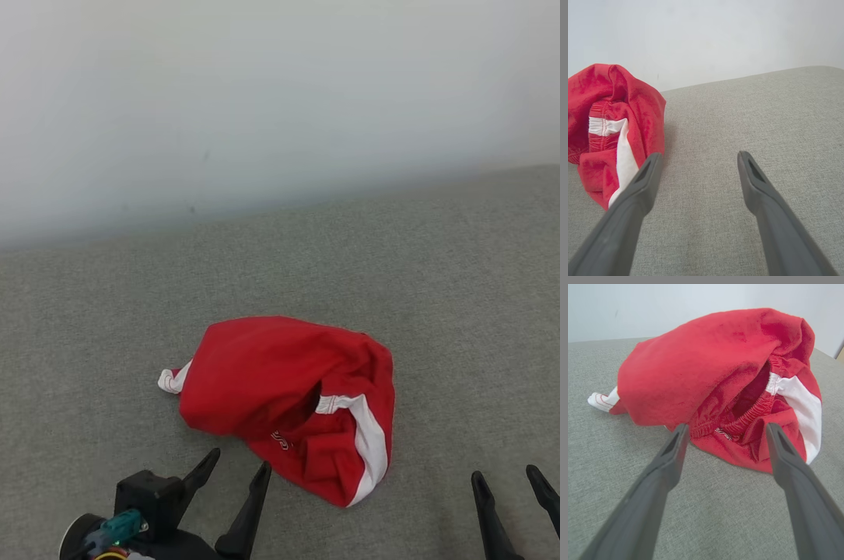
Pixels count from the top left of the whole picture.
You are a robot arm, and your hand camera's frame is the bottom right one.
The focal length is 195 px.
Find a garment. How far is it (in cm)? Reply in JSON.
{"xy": [716, 379], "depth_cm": 14.6}
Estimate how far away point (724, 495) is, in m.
0.178
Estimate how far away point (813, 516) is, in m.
0.062
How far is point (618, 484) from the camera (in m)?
0.158
